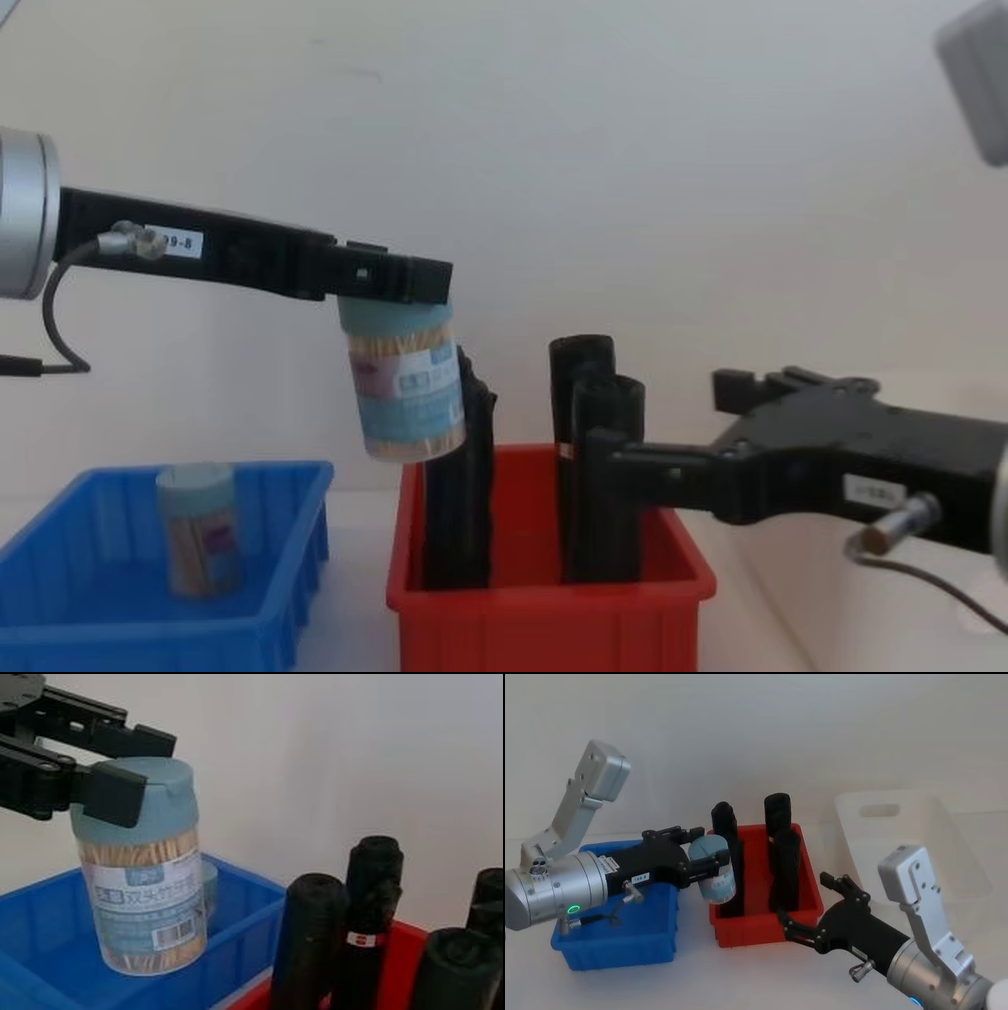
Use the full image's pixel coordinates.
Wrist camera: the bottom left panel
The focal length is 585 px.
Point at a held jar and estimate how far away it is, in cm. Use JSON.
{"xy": [144, 899], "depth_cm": 22.4}
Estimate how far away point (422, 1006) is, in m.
0.30
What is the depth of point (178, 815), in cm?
21.7
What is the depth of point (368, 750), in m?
0.57
